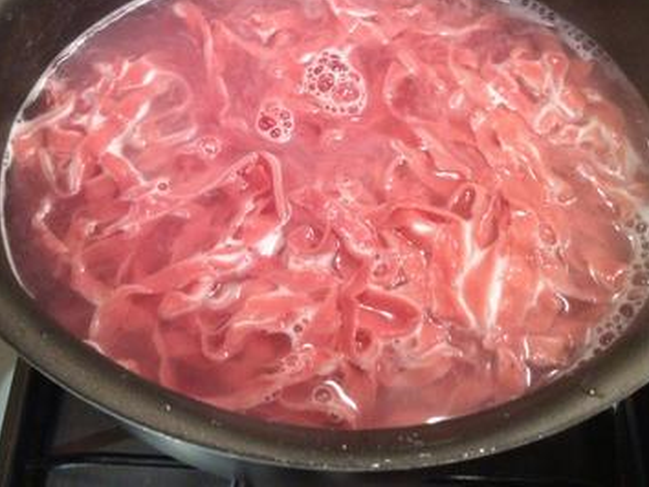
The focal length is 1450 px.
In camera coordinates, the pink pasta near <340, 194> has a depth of 0.494 m.
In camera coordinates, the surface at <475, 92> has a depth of 0.523 m.
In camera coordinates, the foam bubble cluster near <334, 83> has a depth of 0.526 m.
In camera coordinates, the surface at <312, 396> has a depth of 0.453 m.
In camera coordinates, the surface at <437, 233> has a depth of 0.482 m.
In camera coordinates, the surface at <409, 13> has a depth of 0.545 m.
